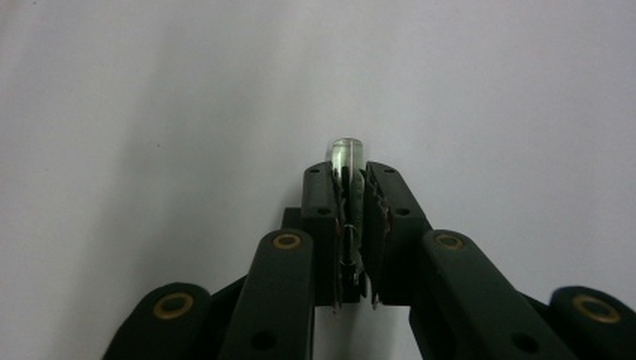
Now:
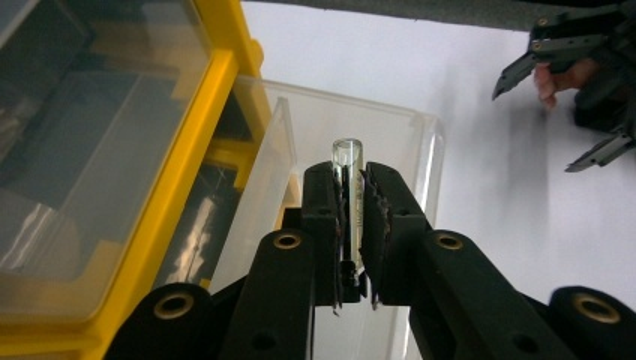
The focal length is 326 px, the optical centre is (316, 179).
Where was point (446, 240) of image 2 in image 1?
on the gripper
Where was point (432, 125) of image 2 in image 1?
out of view
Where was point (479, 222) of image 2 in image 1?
out of view
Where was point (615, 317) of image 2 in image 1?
on the gripper
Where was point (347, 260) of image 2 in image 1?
moved
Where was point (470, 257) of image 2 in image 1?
on the gripper
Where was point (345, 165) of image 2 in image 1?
moved
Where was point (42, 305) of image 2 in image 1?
out of view
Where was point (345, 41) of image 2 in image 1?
out of view
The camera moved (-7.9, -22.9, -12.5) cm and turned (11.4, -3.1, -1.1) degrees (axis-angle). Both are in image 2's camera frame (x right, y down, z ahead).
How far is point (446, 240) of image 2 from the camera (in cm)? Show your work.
Match in image 1: it moves with the camera, so can't triangulate
Depth: about 7.0 cm
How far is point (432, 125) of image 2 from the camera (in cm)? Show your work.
Match in image 1: out of view, so can't triangulate
Depth: about 14.5 cm
